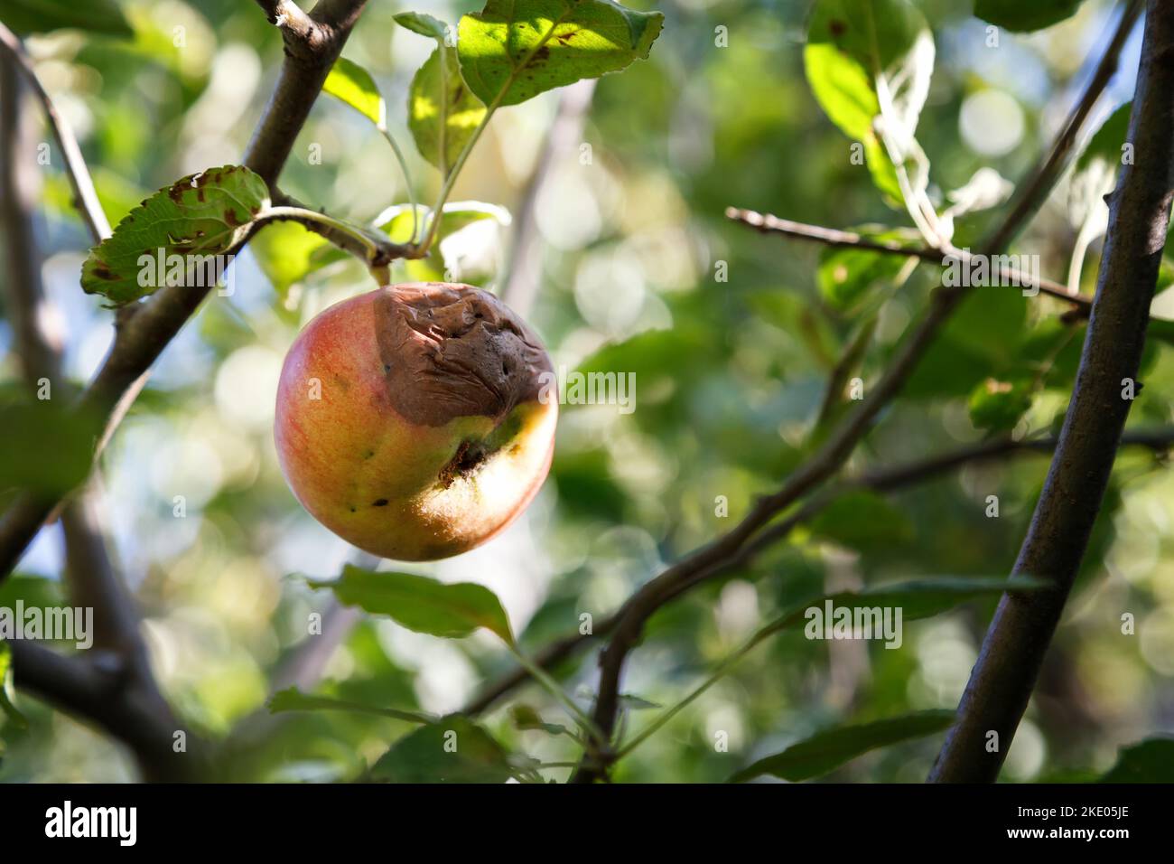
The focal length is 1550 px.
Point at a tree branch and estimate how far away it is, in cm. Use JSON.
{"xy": [895, 249], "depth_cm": 46.0}
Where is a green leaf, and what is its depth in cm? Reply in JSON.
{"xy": [845, 746], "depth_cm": 39.5}
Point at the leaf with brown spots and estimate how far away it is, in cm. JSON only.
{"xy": [175, 235], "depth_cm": 37.6}
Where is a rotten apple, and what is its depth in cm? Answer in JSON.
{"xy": [414, 418], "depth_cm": 38.0}
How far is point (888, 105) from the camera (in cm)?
49.5
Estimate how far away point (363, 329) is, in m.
0.384
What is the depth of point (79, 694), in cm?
53.5
